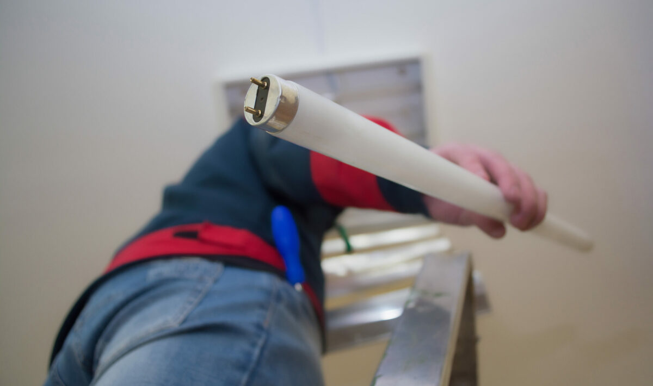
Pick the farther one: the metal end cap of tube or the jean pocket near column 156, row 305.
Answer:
jean pocket
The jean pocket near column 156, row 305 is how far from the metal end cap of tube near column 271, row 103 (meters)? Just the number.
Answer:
0.316
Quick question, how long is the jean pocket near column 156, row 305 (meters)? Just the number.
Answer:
0.168
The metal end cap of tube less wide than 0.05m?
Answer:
Yep
